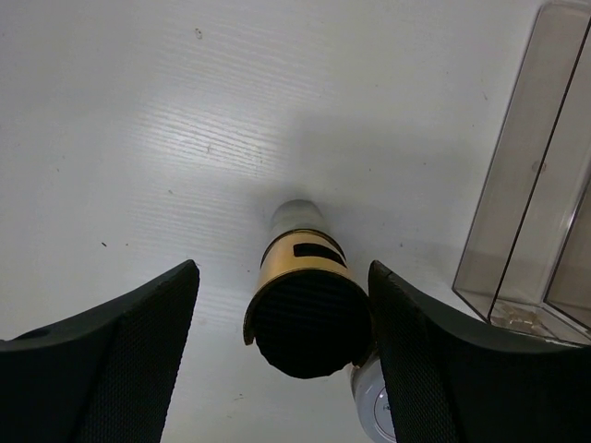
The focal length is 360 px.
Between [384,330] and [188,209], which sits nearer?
[384,330]

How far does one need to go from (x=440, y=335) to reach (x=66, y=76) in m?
0.300

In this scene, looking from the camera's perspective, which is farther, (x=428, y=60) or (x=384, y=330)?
(x=428, y=60)

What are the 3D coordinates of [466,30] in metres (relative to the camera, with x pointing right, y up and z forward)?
(0.123, 0.140, 0.258)

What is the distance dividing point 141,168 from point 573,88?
1.078 ft

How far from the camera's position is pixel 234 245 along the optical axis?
0.286 m

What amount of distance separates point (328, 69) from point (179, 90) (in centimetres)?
10.9

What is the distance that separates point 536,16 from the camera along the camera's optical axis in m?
0.257

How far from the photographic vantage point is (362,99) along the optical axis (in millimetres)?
266

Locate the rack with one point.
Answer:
(540, 166)

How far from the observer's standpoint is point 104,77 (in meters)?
0.261

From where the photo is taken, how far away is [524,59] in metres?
0.262

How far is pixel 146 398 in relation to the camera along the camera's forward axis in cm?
10.0

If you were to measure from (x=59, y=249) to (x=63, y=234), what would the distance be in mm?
13

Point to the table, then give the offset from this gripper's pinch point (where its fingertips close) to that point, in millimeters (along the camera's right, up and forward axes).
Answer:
(139,112), offset (-109, 100, 116)

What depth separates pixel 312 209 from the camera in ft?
0.846

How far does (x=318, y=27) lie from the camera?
0.841 ft

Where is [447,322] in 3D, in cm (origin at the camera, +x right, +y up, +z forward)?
(3.5, -2.3, 8.4)

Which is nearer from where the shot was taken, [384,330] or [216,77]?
[384,330]
